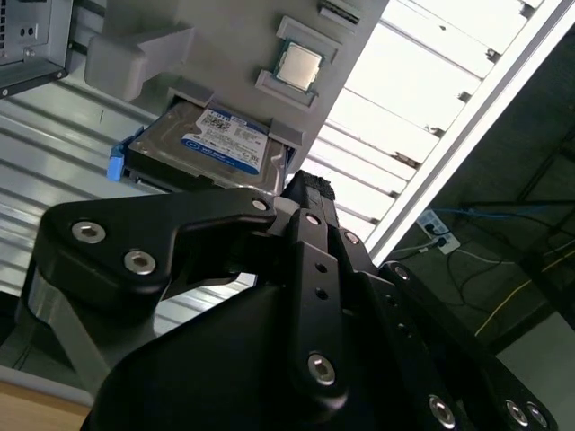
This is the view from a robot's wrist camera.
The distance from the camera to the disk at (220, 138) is 279 millimetres.
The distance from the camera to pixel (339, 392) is 63 millimetres.
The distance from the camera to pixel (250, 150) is 284 millimetres.
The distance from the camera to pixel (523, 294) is 1541 millimetres.
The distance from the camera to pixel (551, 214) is 1313 millimetres.
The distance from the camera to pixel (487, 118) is 348 millimetres.
